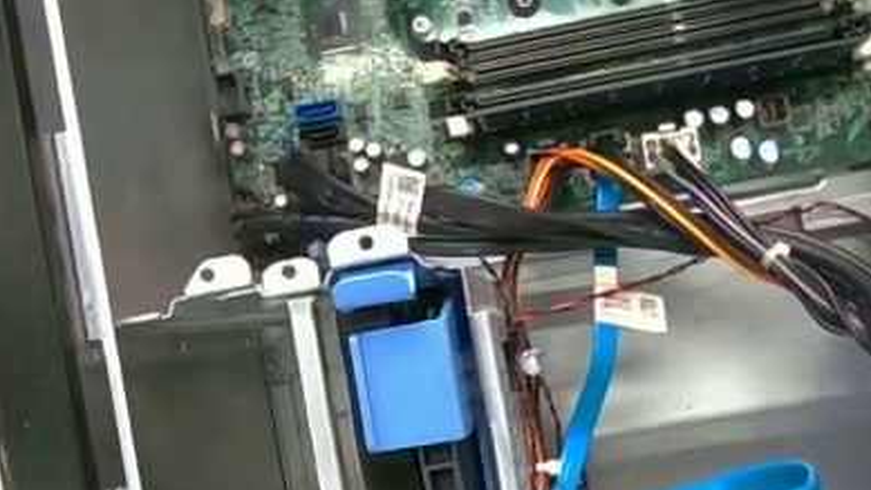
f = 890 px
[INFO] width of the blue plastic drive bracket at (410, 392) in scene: 0.9 in
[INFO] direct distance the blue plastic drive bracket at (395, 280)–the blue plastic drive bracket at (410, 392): 1.0 in
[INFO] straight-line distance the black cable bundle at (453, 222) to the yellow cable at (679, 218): 2.7 in
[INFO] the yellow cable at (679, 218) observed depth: 10.6 in
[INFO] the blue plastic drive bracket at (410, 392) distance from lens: 7.5 in
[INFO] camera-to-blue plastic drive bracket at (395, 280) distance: 7.3 in
